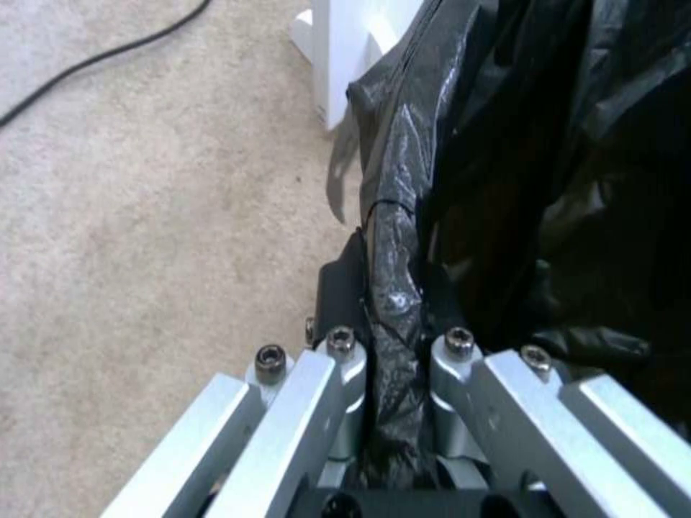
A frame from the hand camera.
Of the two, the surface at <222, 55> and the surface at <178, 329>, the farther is the surface at <222, 55>.
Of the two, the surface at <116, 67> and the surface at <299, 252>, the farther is the surface at <116, 67>.
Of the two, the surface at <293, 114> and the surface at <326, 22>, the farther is the surface at <293, 114>.
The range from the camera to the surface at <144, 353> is 354 mm.
